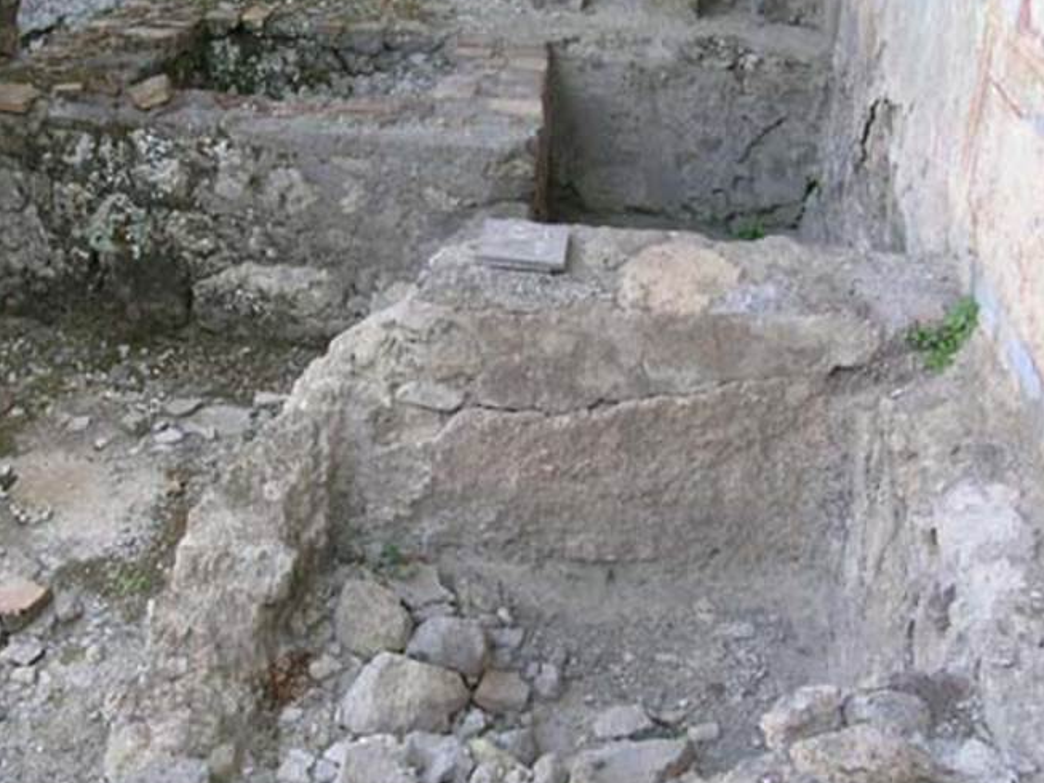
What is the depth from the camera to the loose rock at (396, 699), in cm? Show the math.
Edges: (342, 699), (469, 694)
Actual size across the line of sight ≈ 21.6 cm
Apparent size = sqrt((469 - 342)^2 + (699 - 694)^2) = 127 px
Focal length ≈ 1450 px
Depth = focal length * actual size / apparent size = 1450 * 21.6 / 127 = 246.6 cm
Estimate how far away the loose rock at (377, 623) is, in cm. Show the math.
Edges: (365, 577), (365, 660)
Actual size across the line of sight ≈ 15.3 cm
Apparent size = 660 - 577 = 83 px
Depth = focal length * actual size / apparent size = 1450 * 15.3 / 83 = 267.3 cm
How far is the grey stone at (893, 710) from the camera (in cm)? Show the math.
Edges: (846, 702), (931, 721)
Actual size across the line of sight ≈ 11.4 cm
Apparent size = sqrt((931 - 846)^2 + (721 - 702)^2) = 87 px
Depth = focal length * actual size / apparent size = 1450 * 11.4 / 87 = 190.0 cm
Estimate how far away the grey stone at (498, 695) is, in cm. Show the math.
Edges: (474, 692), (531, 692)
Actual size across the line of sight ≈ 10.4 cm
Apparent size = 531 - 474 = 57 px
Depth = focal length * actual size / apparent size = 1450 * 10.4 / 57 = 264.6 cm
